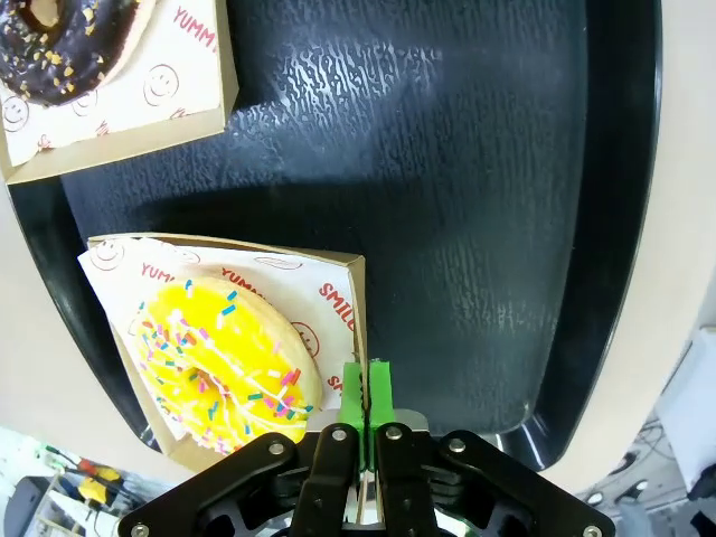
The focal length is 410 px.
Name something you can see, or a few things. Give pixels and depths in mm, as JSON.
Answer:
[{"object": "yellow donut", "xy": [225, 363], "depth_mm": 150}, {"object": "box", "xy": [341, 295], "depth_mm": 148}, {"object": "chocolate donut", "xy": [62, 38], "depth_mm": 99}]

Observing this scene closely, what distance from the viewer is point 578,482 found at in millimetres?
282

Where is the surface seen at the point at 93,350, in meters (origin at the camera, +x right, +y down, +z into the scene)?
(-0.163, 0.044, 0.209)

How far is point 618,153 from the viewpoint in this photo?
0.127 meters

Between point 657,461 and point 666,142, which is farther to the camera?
point 657,461

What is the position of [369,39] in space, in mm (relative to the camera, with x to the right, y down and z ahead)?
(4, -85, 128)

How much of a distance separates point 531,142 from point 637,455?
2340 millimetres

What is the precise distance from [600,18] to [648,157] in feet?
0.179

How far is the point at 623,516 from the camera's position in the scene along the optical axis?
191.2 cm

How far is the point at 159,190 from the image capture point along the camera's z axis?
0.168m

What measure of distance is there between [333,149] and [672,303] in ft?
0.650

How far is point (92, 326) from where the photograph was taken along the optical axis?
20.6 cm

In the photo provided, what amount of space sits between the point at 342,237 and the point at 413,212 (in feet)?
0.106

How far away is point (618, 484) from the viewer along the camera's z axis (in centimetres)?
185.1

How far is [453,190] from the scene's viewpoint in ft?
0.513

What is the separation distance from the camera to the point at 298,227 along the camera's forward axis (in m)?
0.172

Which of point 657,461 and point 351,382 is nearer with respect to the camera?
point 351,382

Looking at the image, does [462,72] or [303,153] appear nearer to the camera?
[462,72]
